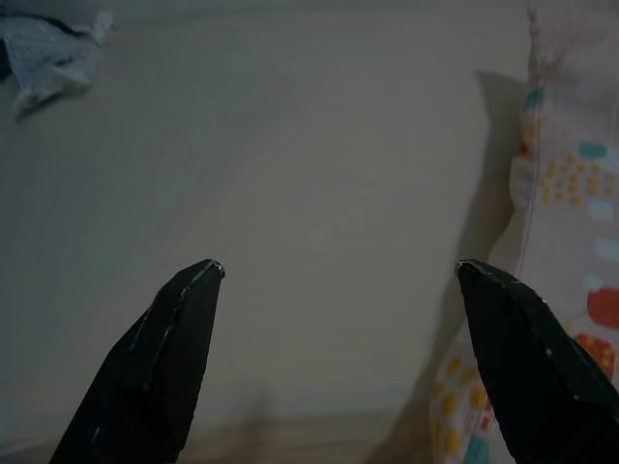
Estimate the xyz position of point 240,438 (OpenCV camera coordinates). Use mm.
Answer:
(-63, 185, 352)

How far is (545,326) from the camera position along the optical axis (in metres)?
0.077

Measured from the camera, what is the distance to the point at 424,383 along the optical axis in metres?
0.341

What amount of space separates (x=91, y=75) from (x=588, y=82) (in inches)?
32.61

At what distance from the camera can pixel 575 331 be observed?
0.259m

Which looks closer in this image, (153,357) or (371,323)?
(153,357)

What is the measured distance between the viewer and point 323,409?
1.133 ft

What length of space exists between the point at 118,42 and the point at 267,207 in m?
0.646

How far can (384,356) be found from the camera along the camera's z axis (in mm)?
361

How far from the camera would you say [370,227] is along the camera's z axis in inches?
17.91

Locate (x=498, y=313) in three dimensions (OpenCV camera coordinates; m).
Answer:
(0.042, 0.019, 0.089)

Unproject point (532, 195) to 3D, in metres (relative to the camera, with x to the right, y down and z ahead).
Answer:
(0.188, -0.030, 0.336)

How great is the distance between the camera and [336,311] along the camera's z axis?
39.5cm

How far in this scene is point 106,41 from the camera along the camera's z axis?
874 mm

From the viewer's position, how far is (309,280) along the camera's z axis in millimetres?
420

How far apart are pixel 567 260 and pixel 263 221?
0.312 metres

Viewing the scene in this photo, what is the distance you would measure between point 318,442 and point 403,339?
0.389 ft

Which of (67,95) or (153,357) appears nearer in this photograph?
(153,357)

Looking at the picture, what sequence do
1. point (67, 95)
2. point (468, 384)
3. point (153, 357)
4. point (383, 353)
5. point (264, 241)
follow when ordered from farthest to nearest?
point (67, 95) > point (264, 241) > point (383, 353) > point (468, 384) > point (153, 357)

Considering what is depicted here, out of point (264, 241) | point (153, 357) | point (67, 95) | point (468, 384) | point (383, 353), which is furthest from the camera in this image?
point (67, 95)

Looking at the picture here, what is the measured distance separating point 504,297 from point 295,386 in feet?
1.003

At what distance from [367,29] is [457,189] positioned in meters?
0.500

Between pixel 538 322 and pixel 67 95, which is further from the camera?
pixel 67 95
